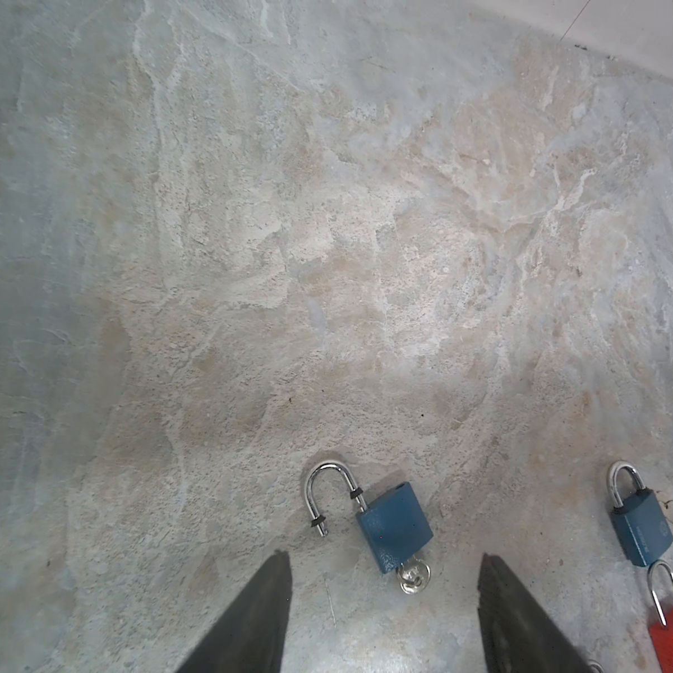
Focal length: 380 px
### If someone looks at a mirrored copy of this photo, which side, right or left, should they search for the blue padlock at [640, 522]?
left

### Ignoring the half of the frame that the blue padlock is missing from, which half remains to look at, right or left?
right

